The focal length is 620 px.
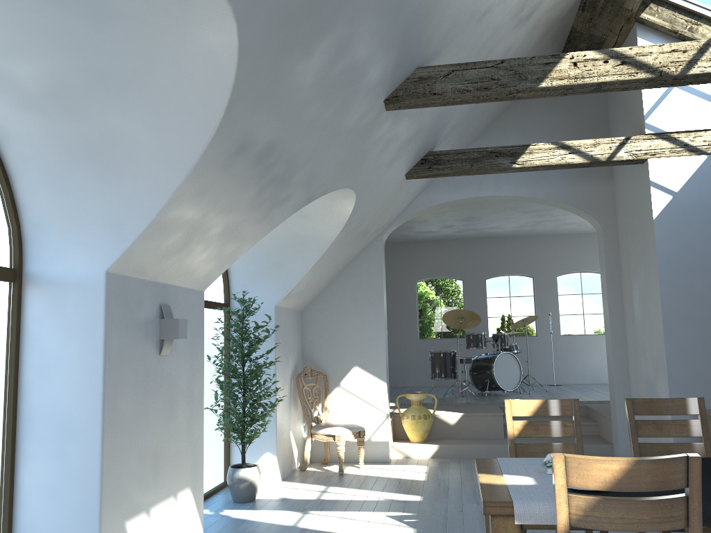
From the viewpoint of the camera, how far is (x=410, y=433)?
7573mm

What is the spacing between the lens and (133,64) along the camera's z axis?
9.14ft

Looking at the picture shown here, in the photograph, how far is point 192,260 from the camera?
13.2 ft

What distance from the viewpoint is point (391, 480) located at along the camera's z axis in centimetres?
627

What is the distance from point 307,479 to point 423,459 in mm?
1622

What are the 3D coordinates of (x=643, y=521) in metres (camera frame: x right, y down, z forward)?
(0.93, 0.83, 2.00)

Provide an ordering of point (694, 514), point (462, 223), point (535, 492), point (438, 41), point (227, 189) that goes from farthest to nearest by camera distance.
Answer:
1. point (462, 223)
2. point (438, 41)
3. point (227, 189)
4. point (535, 492)
5. point (694, 514)

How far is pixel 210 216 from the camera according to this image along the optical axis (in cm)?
373

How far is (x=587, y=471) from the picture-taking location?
79.9 inches

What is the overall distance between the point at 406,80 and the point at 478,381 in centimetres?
675

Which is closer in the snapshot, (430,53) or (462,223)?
(430,53)

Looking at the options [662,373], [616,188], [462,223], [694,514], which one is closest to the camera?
[694,514]

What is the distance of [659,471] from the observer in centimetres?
199

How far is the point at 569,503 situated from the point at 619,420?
17.7 ft

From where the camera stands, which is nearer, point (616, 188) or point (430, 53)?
point (430, 53)

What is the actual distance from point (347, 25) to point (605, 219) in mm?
4979

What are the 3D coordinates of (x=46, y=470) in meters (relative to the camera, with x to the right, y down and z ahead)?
(-1.62, 1.07, 3.23)

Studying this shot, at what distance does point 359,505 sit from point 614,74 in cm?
396

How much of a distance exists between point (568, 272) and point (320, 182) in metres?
8.74

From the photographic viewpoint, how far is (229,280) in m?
6.52

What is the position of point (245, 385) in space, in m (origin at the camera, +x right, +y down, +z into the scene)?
(-1.02, 1.11, 5.73)

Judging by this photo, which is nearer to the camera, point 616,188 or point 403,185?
point 403,185

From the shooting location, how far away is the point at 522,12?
5.17 metres
